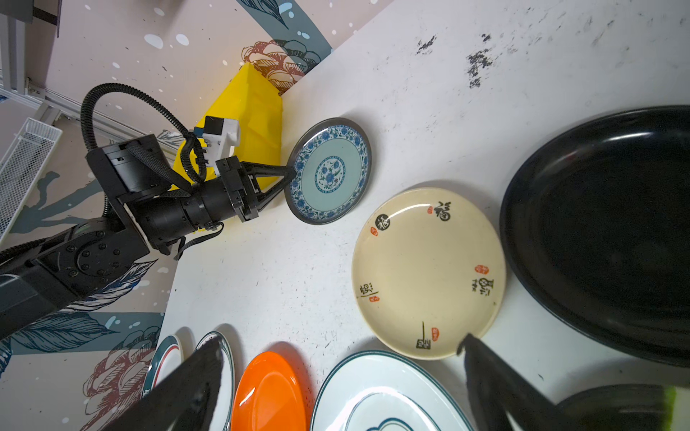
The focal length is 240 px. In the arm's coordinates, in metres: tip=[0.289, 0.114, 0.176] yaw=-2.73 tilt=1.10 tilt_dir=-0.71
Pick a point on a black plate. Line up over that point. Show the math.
Black plate: pixel (605, 231)
Going straight down, the gripper lands at: (465, 343)
Gap right in the image: about 0.108 m
Gap up in the image: about 0.065 m
Image right, in the arm's axes = (cos(yaw), sin(yaw)) = (cos(-2.73), sin(-2.73)) = (-0.916, -0.400)
Image up, in the arm's axes = (-sin(yaw), cos(yaw)) = (0.400, -0.916)
Move = gap right * image right + gap up * image up = 0.108 * (-0.916, -0.400) + 0.065 * (0.400, -0.916) = (-0.073, -0.103) m
New position = tip + move = (0.289, 0.114) + (-0.073, -0.103) = (0.216, 0.011) m
Distance to move = sqrt((-0.073)^2 + (-0.103)^2) = 0.126 m
Lined up already (within 0.02 m)? 0.126 >= 0.02, so no
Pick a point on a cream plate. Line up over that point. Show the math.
Cream plate: pixel (425, 272)
Going straight down, the gripper lands at: (465, 343)
Gap right in the image: about -0.024 m
Gap up in the image: about 0.060 m
Image right, in the arm's axes = (cos(yaw), sin(yaw)) = (cos(-2.73), sin(-2.73)) = (-0.916, -0.400)
Image up, in the arm's axes = (-sin(yaw), cos(yaw)) = (0.400, -0.916)
Move = gap right * image right + gap up * image up = -0.024 * (-0.916, -0.400) + 0.060 * (0.400, -0.916) = (0.046, -0.045) m
New position = tip + move = (0.289, 0.114) + (0.046, -0.045) = (0.335, 0.069) m
Distance to move = sqrt(0.046^2 + (-0.045)^2) = 0.064 m
Lined up already (within 0.02 m)? 0.064 >= 0.02, so no
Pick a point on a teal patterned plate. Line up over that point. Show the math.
Teal patterned plate: pixel (328, 171)
Going straight down, the gripper lands at: (465, 343)
Gap right in the image: about -0.150 m
Gap up in the image: about 0.225 m
Image right, in the arm's axes = (cos(yaw), sin(yaw)) = (cos(-2.73), sin(-2.73)) = (-0.916, -0.400)
Image up, in the arm's axes = (-sin(yaw), cos(yaw)) = (0.400, -0.916)
Move = gap right * image right + gap up * image up = -0.150 * (-0.916, -0.400) + 0.225 * (0.400, -0.916) = (0.227, -0.146) m
New position = tip + move = (0.289, 0.114) + (0.227, -0.146) = (0.516, -0.032) m
Distance to move = sqrt(0.227^2 + (-0.146)^2) = 0.270 m
Lined up already (within 0.02 m)? 0.270 >= 0.02, so no
